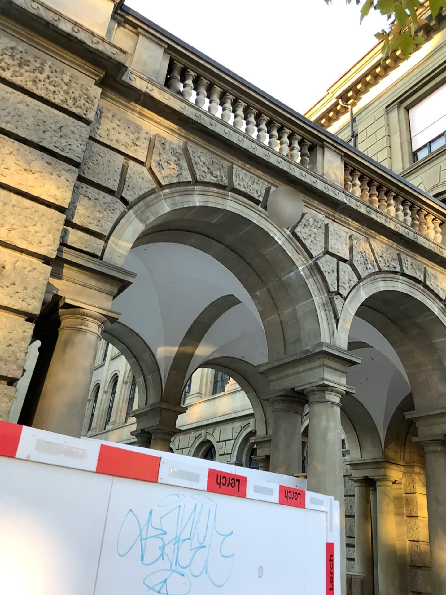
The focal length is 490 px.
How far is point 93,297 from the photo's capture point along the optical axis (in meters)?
4.35

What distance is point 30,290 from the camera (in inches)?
153

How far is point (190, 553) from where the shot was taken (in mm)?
3195

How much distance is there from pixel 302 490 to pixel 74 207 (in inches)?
129

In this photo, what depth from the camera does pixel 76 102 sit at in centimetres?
473

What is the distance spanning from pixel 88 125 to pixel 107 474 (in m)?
3.37

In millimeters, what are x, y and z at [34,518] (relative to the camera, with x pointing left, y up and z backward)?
(888, -1075, -2344)

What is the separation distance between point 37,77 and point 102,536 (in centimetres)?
394

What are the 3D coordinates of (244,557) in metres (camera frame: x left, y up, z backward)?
(-0.16, -1.96, -3.64)

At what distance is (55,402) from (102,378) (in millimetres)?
448

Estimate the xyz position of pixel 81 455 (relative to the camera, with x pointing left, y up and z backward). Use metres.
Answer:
(0.74, -0.86, -2.59)

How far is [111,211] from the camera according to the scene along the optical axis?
480 centimetres

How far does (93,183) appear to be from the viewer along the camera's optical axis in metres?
4.68

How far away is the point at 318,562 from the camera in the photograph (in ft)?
15.1

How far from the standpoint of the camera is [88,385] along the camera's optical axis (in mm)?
4191

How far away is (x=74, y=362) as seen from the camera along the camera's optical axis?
165 inches

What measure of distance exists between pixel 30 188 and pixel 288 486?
334 cm
